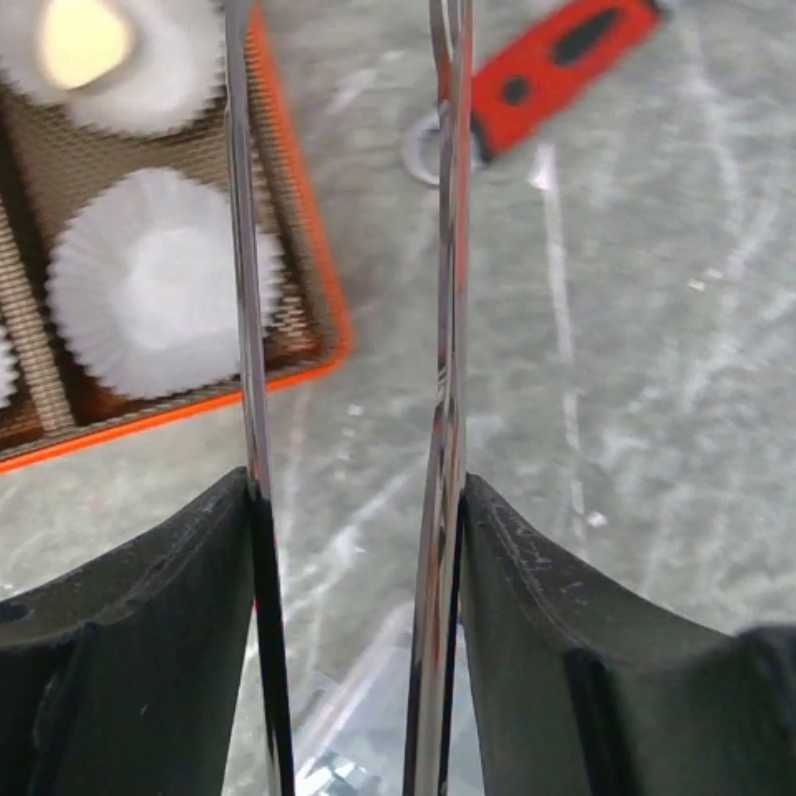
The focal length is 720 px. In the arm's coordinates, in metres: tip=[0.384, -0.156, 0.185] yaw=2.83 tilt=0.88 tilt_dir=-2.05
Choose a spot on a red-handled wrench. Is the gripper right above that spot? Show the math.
Red-handled wrench: at (529, 82)
Going straight down, the gripper lands at: (300, 432)
Error right in the picture ≈ 0.094 m
Error up in the picture ≈ 0.150 m
Picture right, in the arm's axes = (cos(yaw), sin(yaw)) = (cos(2.83), sin(2.83)) = (-0.952, 0.307)
Picture up, in the arm's axes = (-sin(yaw), cos(yaw)) = (-0.307, -0.952)
Move = error right × picture right + error up × picture up = 0.094 × (-0.952, 0.307) + 0.150 × (-0.307, -0.952) = (-0.136, -0.114) m
New position = tip + move = (0.384, -0.156) + (-0.136, -0.114) = (0.248, -0.270) m
Length of the move = √((-0.136)² + (-0.114)²) = 0.177 m
Lined up (within 0.02 m)? 0.177 ≥ 0.02, so no
